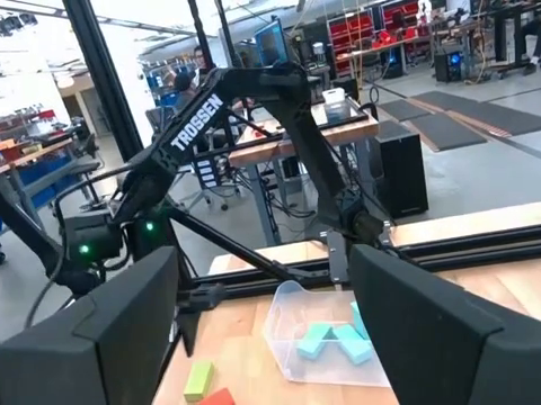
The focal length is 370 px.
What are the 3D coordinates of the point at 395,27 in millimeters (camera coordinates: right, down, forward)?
(1802, -2562, 5480)

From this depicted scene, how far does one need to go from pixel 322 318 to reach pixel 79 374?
23.59 inches

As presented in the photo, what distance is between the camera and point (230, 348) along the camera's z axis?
0.61 metres

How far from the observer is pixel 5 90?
4.46 metres

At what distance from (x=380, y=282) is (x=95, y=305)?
0.214 ft

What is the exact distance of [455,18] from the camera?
5500 mm

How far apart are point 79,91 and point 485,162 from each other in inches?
189.83

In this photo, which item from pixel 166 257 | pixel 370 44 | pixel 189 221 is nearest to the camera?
pixel 166 257

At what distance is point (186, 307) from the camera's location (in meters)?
0.48

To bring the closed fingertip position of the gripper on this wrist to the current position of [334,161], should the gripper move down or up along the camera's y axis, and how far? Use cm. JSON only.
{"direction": "up", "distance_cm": 8.5}

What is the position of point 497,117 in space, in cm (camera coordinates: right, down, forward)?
(239.2, -90.3, 408.6)

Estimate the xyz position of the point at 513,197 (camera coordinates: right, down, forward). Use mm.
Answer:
(1602, -34, 2574)

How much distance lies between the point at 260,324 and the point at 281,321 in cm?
8.4

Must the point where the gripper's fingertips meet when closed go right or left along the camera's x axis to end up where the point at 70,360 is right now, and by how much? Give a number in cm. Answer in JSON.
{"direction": "left", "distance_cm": 2.7}

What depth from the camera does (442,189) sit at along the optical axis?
9.545 ft

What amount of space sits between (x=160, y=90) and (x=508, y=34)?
506.4 centimetres

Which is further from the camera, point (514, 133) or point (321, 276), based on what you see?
point (514, 133)

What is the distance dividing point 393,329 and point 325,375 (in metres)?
0.46

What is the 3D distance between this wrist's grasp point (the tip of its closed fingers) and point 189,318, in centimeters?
43.3

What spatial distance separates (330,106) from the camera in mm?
2211

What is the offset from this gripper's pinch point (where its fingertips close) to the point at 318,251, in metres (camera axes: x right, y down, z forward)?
(0.103, 0.090, 0.708)

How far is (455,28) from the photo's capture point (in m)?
5.51

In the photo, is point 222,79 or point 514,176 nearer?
point 222,79

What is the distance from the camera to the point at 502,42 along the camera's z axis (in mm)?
5436

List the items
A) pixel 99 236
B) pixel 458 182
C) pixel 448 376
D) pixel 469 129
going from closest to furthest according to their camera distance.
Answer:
pixel 448 376 < pixel 99 236 < pixel 458 182 < pixel 469 129

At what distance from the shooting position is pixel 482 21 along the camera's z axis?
543.8 cm
